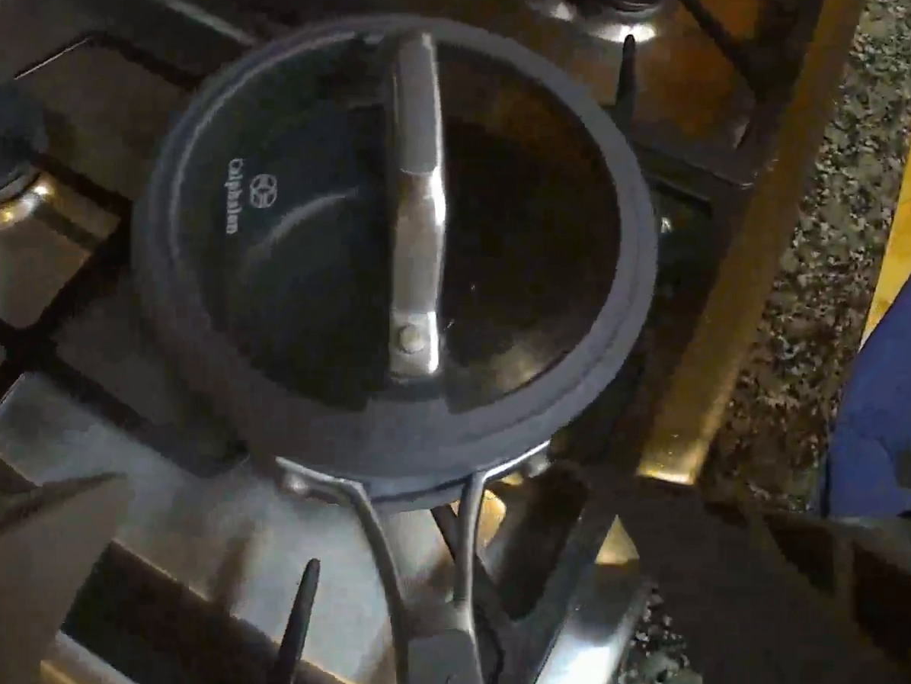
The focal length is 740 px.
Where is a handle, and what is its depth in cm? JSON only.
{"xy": [415, 152], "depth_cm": 16.6}
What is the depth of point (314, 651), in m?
0.274
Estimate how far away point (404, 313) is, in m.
0.184
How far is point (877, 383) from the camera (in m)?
1.250
